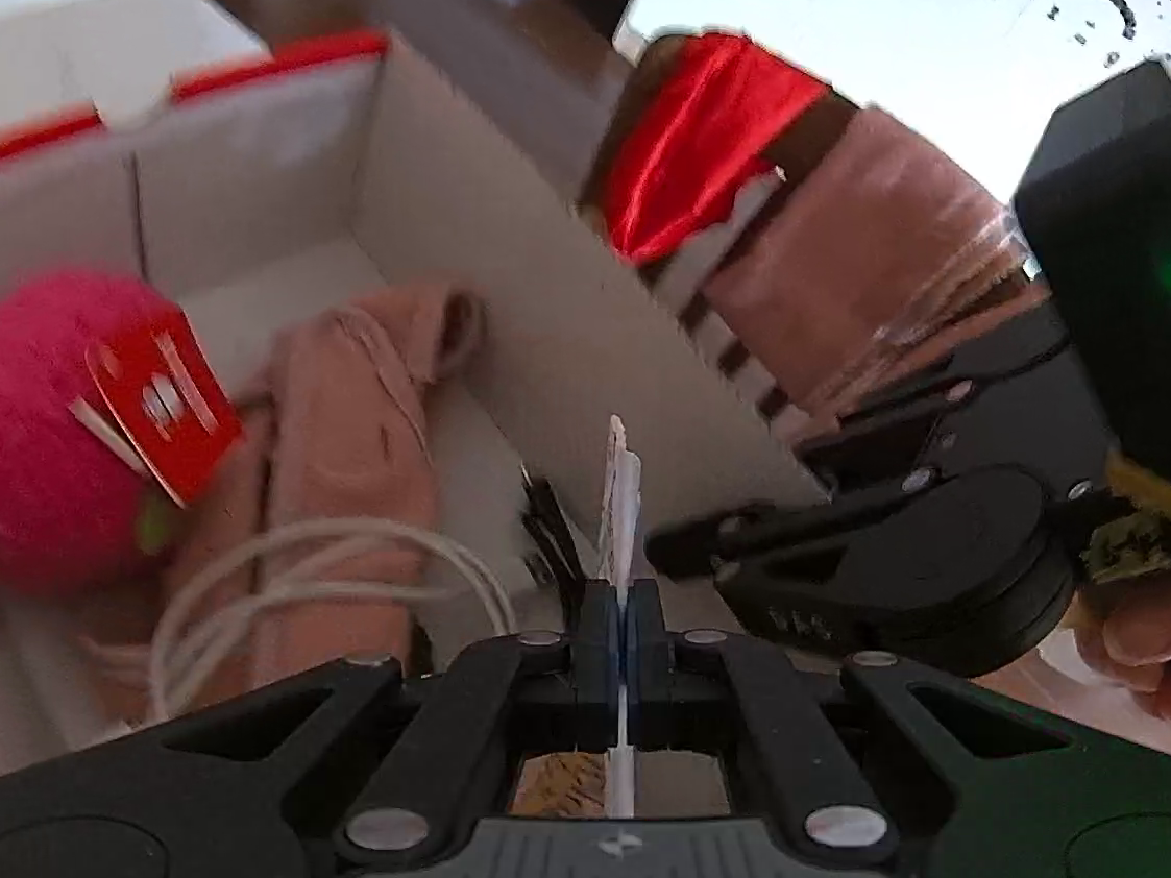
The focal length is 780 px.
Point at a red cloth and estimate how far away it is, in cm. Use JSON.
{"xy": [680, 171], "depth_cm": 55.9}
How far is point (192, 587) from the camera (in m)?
0.192
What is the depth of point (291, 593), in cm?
19.5
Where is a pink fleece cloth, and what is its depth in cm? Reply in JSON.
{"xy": [888, 242], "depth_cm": 51.1}
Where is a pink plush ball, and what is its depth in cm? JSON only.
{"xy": [20, 491], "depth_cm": 14.8}
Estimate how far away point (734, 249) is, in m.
0.579
